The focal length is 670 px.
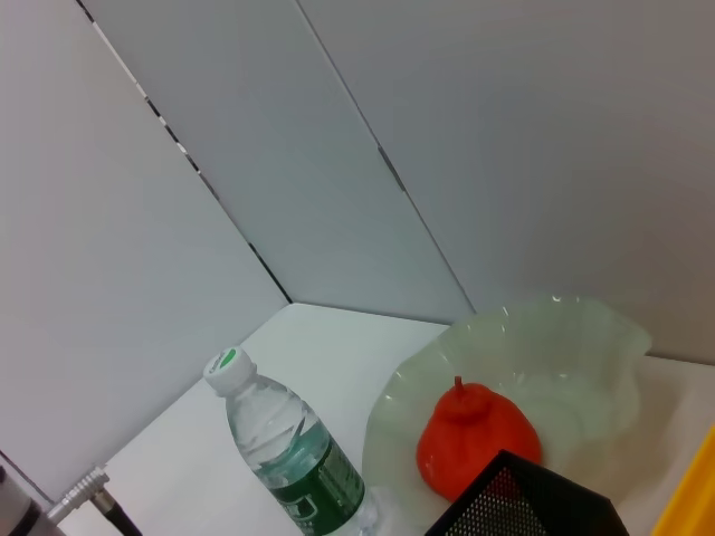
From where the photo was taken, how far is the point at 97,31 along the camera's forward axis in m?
0.845

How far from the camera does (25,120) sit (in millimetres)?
806

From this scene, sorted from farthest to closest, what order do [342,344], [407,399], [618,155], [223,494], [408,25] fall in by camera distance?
[342,344], [223,494], [407,399], [408,25], [618,155]

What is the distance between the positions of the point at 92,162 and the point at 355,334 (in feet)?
1.287

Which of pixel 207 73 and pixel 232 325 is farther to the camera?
pixel 232 325

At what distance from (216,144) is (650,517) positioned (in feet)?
2.058

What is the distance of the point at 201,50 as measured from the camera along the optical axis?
2.316 ft

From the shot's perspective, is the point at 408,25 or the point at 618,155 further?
the point at 408,25

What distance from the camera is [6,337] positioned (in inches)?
31.93

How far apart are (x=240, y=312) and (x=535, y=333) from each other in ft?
1.704

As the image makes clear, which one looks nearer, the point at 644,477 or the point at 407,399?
the point at 644,477

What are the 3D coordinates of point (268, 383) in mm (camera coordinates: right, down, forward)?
(-69, 81, 481)

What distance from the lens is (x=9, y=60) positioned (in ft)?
2.608

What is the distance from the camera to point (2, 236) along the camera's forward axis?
31.54 inches

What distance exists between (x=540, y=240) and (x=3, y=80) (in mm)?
646

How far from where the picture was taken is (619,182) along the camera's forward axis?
43.9 cm

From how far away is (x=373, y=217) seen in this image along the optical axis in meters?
0.680

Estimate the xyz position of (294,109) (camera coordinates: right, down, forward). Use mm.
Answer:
(-69, -155, 655)

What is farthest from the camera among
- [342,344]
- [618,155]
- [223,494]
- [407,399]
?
[342,344]

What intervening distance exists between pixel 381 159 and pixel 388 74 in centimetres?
9.4

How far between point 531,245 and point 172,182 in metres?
0.539

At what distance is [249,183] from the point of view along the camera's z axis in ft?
2.736

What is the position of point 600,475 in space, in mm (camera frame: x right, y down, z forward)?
(152, 133, 442)
